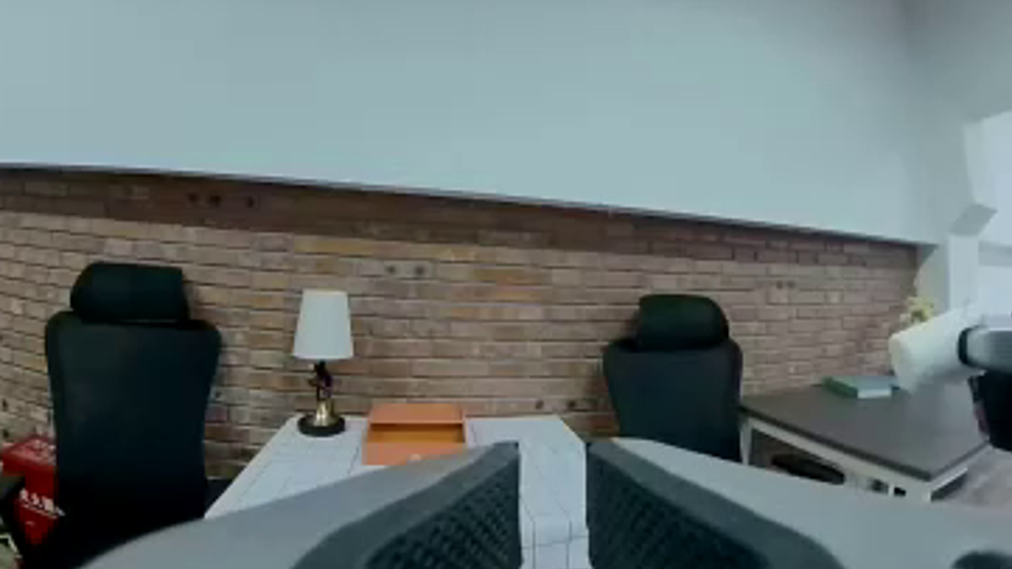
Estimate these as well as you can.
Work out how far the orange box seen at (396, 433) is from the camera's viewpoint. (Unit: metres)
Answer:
1.000 meters.
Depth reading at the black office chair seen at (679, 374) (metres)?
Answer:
1.303 meters.
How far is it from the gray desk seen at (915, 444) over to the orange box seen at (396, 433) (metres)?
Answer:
1.433 meters.
